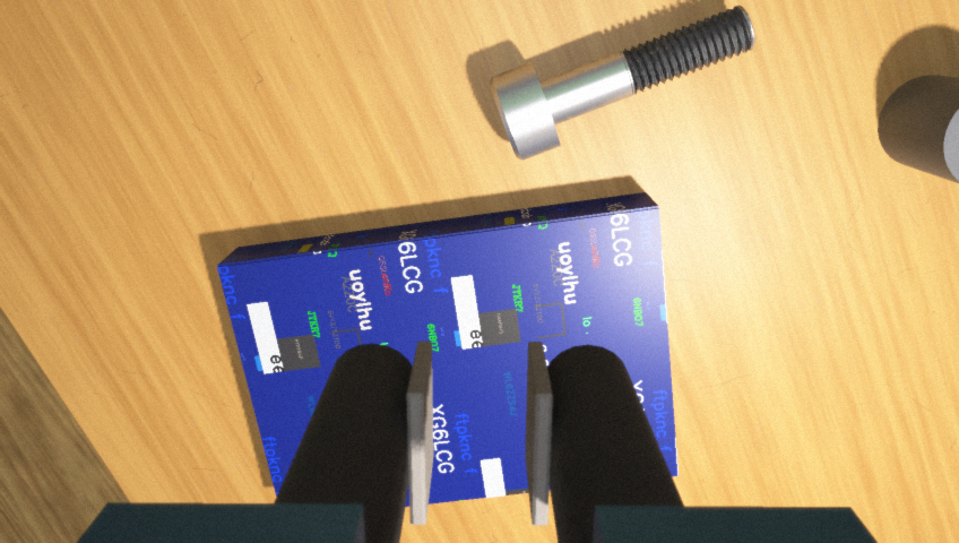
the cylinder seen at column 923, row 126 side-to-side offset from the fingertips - right by 181 millimetres
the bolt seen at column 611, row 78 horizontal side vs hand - right
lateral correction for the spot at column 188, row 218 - left by 141 millimetres
